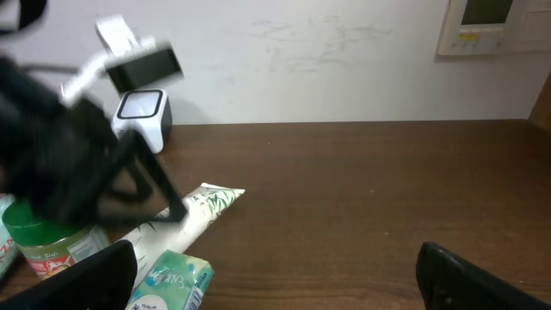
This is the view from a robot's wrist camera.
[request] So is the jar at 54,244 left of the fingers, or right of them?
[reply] Left
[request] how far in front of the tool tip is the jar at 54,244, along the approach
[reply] ~11.3 cm
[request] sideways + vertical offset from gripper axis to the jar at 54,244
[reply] Left 19.1 cm, then down 10.1 cm
